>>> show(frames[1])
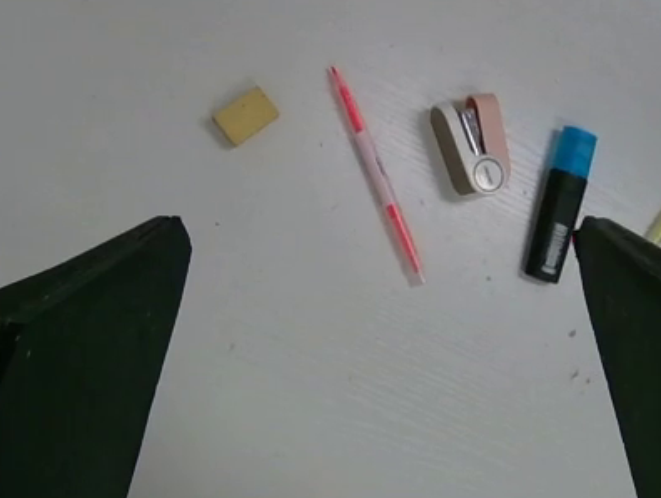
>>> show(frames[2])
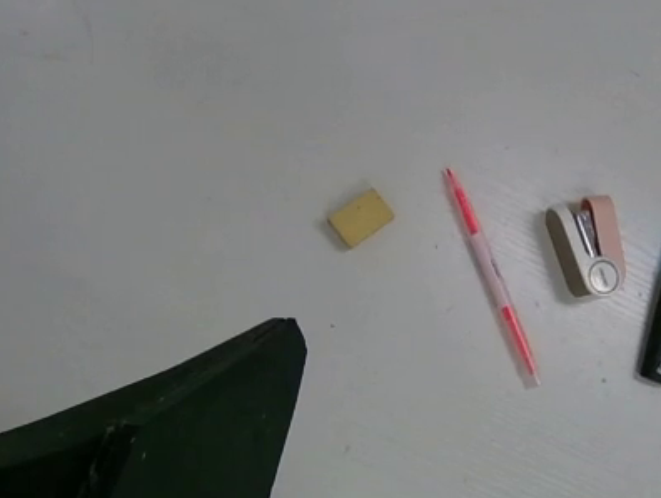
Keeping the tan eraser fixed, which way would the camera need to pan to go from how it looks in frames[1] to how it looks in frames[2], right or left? Left.
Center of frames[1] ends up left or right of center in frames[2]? Right.
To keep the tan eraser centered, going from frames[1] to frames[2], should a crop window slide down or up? Down.
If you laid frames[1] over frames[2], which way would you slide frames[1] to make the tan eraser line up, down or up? Down.
